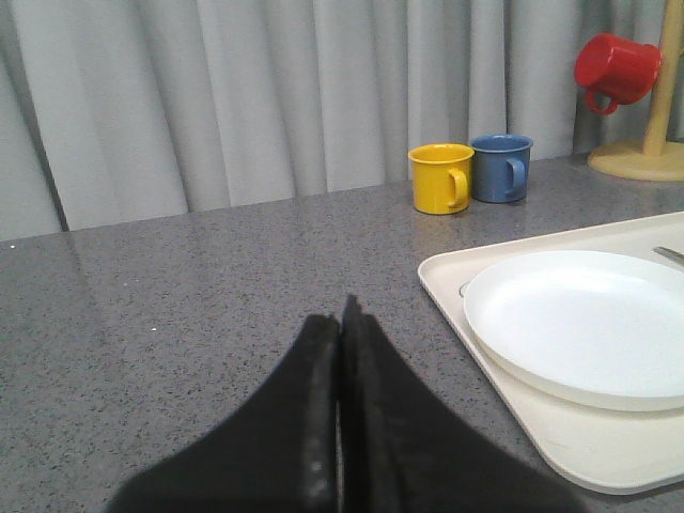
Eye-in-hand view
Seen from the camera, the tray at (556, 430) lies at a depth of 31.2 cm.
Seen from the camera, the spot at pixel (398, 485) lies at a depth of 6.2 cm.
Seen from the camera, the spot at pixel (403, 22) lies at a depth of 69.4 cm.
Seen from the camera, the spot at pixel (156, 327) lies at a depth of 45.9 cm.
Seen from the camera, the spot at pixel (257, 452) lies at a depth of 6.5 cm.
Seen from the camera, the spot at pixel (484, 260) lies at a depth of 51.1 cm.
